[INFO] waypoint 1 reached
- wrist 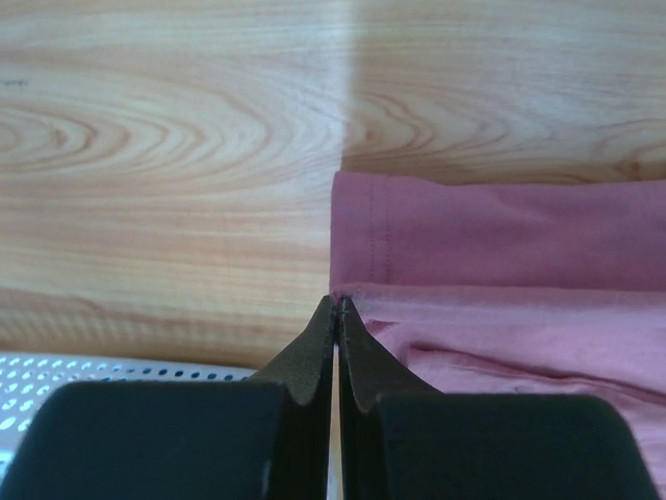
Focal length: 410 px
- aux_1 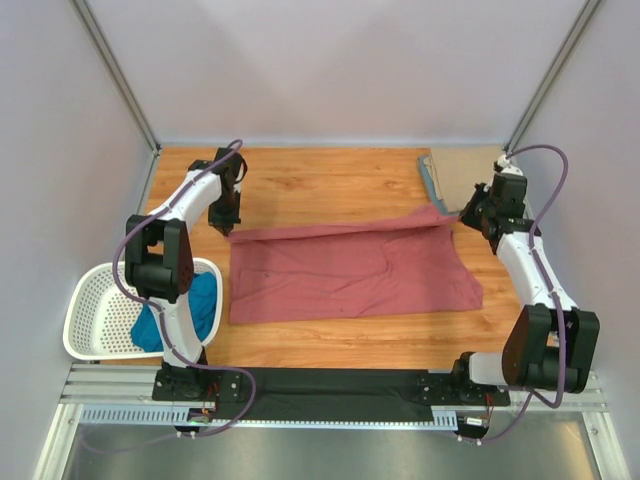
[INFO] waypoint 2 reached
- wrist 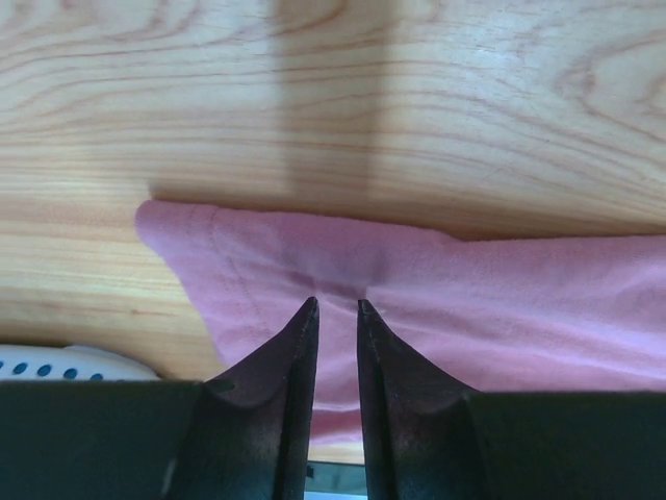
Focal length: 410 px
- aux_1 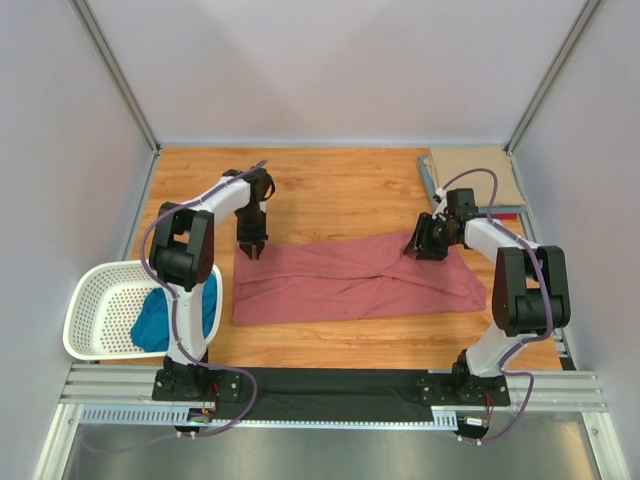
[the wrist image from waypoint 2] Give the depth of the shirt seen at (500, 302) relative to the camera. About 0.127 m
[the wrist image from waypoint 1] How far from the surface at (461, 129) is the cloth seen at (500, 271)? About 0.069 m
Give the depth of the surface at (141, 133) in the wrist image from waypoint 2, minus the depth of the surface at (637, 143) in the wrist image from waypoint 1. -0.056 m
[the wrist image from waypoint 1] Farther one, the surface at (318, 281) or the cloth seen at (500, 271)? The surface at (318, 281)
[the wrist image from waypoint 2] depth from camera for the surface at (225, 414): About 0.039 m
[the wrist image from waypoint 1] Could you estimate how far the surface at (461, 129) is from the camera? About 0.167 m
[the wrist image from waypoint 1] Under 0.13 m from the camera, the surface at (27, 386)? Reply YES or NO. NO
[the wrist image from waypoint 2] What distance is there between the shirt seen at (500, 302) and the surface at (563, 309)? About 0.020 m
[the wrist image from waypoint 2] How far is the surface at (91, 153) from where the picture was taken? About 0.110 m
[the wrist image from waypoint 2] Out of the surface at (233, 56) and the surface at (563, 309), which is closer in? The surface at (233, 56)
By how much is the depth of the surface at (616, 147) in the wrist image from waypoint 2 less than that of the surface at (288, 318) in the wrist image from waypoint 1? 0.144 m
